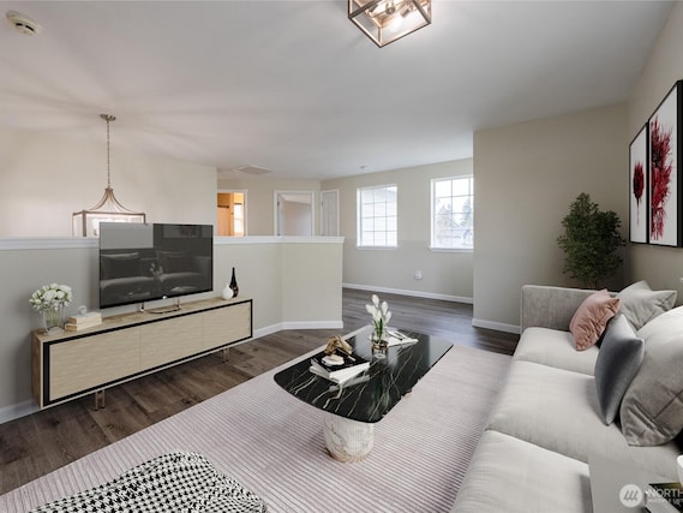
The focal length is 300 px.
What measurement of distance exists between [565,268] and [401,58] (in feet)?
8.73

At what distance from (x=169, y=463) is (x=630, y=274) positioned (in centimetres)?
403

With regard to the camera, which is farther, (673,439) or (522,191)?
(522,191)

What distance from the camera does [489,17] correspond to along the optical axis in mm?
1878

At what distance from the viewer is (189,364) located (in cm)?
289

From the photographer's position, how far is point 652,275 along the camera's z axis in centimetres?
233

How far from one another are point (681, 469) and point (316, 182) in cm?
721

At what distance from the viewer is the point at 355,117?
3.49 m

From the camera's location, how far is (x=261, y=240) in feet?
12.0

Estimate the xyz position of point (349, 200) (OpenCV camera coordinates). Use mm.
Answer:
(194, -1293, 6982)

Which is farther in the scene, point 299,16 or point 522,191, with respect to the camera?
point 522,191

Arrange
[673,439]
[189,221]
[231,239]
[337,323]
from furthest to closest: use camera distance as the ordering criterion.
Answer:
1. [189,221]
2. [337,323]
3. [231,239]
4. [673,439]

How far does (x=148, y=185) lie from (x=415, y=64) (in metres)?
4.49

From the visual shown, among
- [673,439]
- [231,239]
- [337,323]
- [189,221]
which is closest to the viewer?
[673,439]

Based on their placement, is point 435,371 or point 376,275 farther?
point 376,275

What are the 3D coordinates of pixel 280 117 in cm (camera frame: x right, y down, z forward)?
(-70, -159, 349)

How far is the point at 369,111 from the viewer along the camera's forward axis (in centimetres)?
331

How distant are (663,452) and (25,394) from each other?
11.3ft

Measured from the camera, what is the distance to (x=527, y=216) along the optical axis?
3652 millimetres

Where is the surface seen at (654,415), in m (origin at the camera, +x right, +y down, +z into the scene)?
(1.12, 0.57, 1.07)

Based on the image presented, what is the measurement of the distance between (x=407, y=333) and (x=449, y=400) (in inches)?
21.8

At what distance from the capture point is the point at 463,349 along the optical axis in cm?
320

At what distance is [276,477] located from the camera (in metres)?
1.53
